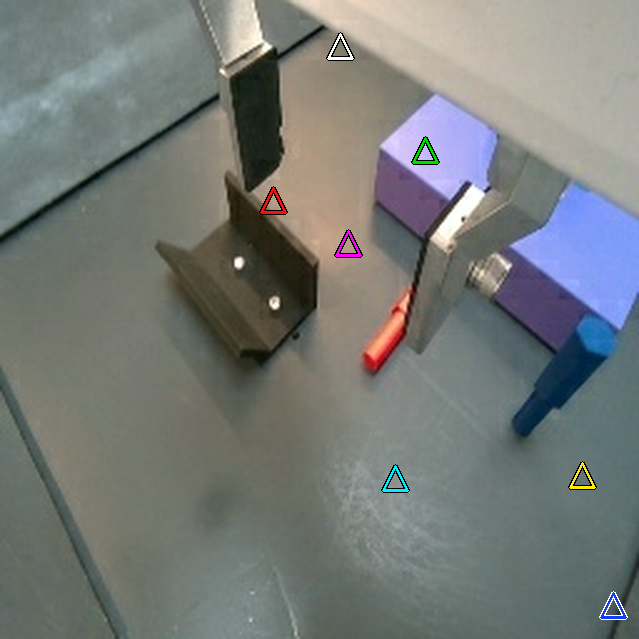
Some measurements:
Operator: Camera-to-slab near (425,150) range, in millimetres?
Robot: 374 mm
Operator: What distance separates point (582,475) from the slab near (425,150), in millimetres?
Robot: 246 mm
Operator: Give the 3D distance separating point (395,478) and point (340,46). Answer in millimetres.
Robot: 468 mm
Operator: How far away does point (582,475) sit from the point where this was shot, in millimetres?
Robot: 295 mm
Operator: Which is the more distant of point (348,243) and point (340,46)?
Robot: point (340,46)
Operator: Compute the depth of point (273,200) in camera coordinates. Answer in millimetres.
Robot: 422 mm
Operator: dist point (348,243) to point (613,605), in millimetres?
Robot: 294 mm
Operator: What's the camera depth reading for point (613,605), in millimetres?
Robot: 259 mm
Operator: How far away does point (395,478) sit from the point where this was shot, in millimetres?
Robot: 295 mm
